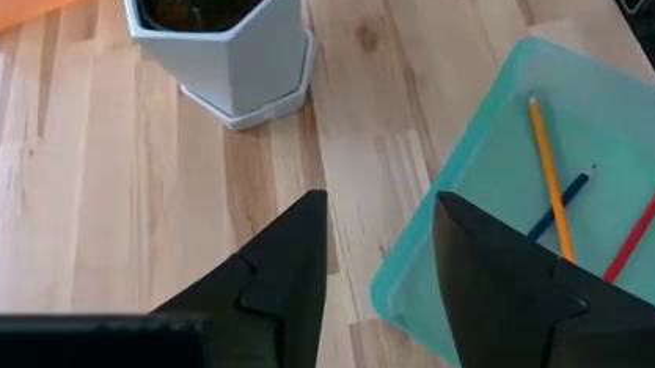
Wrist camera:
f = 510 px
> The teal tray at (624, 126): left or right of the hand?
Right, that's it.
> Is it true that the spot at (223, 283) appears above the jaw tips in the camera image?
No.
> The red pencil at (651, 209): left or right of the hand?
Right, that's it.
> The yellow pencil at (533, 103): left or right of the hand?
Right, that's it.
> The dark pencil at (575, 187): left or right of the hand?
Right, that's it.
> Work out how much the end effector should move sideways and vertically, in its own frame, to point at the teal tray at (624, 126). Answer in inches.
The alignment correction needed for the teal tray at (624, 126) in gripper coordinates is 9.1 inches to the right and 3.6 inches down.
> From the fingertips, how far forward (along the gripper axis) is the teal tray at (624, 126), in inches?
12.4 inches in the pointing direction.
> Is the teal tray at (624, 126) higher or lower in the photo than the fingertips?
The teal tray at (624, 126) is higher in the photo.
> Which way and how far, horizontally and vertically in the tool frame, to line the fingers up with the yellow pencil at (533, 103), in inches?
Shift 6.4 inches to the right and 3.2 inches down.
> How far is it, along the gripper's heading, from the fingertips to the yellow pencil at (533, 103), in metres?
0.348 metres along the approach axis.
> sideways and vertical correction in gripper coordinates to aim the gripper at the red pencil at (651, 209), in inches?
To line the gripper up with the red pencil at (651, 209) in its own frame, it should move 9.3 inches to the right and 5.7 inches down.
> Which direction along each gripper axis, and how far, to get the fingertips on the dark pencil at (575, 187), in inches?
The TCP reaches the dark pencil at (575, 187) after a tool-frame translation of 7.2 inches to the right, 5.3 inches down and 11.1 inches forward.
